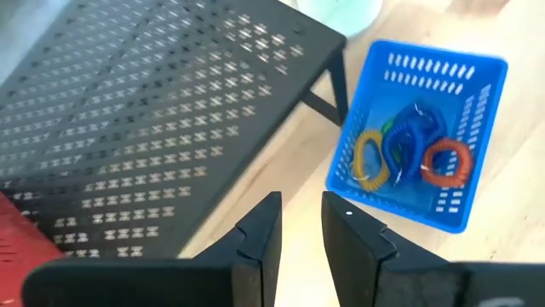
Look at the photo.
Which side of the red basket @ (27, 250) do I nudge, left or right, so it ends up closer to the middle of the image?
left
Within the frame, could more equal-width items be lined up side by side to the right of the red basket @ (27, 250) than to its left?
yes
From the viewpoint of someone looking back toward the camera, is the blue basket @ (411, 72) on their left or right?
left
